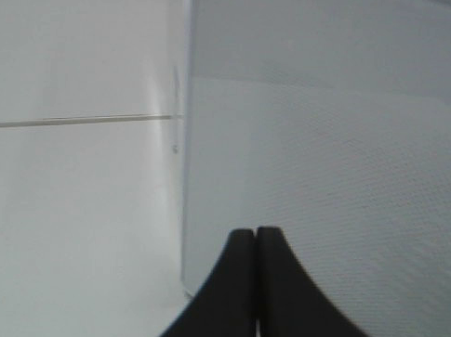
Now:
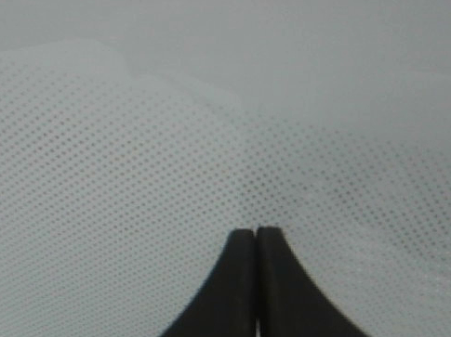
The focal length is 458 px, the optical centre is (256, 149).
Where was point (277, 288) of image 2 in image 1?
on the gripper
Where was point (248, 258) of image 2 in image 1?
on the gripper
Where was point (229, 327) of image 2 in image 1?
on the gripper
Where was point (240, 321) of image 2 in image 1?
on the gripper
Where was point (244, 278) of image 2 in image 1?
on the gripper
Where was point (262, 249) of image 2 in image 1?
on the gripper
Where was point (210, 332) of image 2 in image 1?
on the gripper
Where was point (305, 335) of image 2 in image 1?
on the gripper
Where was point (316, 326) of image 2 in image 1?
on the gripper
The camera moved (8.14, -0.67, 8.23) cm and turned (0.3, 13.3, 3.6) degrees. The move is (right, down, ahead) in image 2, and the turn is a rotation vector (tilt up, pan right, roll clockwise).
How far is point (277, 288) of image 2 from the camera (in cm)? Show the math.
Match in image 1: it moves with the camera, so can't triangulate
Depth by eye ~ 8.7 cm
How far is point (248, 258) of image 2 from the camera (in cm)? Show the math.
Match in image 1: it moves with the camera, so can't triangulate
Depth by eye ~ 9.9 cm
